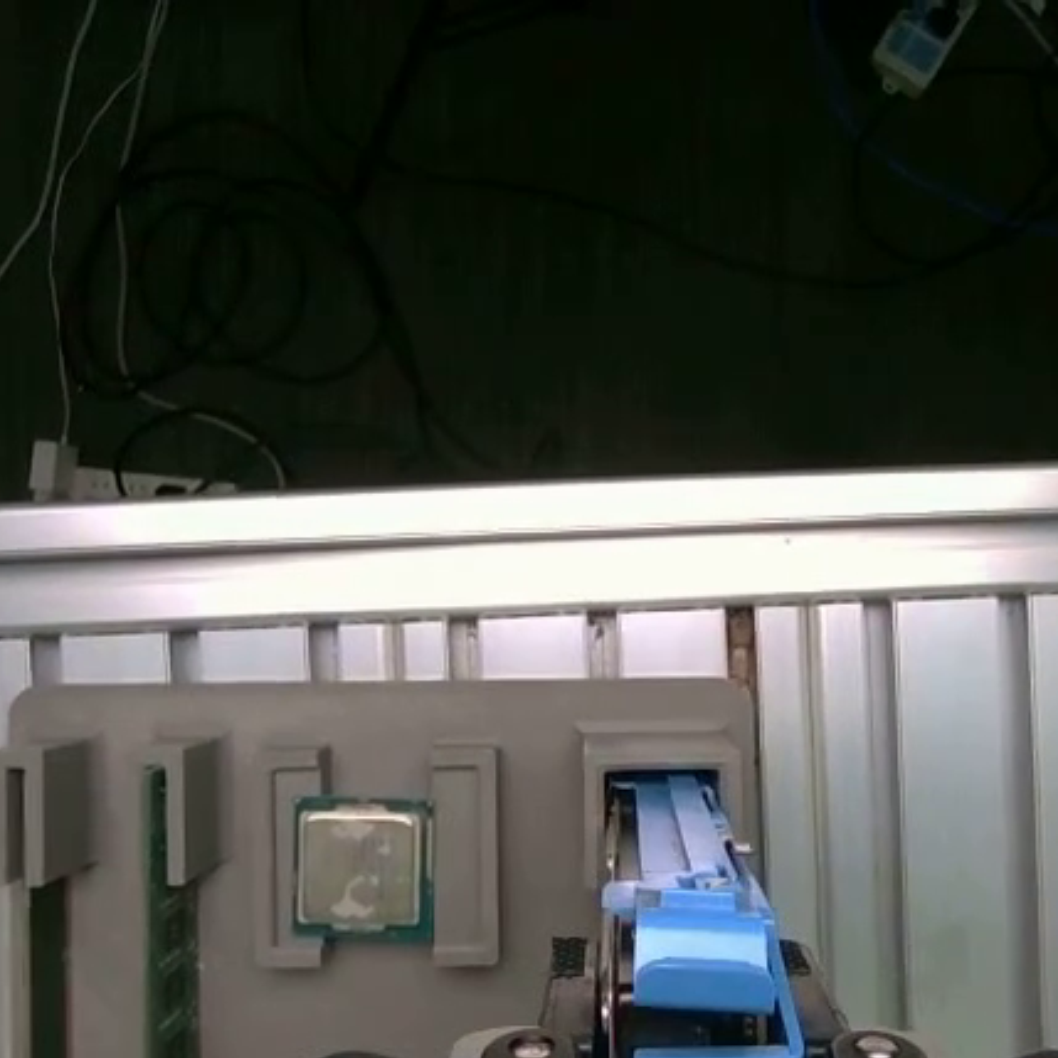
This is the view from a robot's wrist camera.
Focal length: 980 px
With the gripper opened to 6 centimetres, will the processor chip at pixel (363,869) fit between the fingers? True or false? True
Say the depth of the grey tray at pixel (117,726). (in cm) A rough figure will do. 27 centimetres
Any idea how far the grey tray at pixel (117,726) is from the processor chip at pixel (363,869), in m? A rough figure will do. 0.08 metres
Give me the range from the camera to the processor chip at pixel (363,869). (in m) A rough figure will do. 0.26 metres
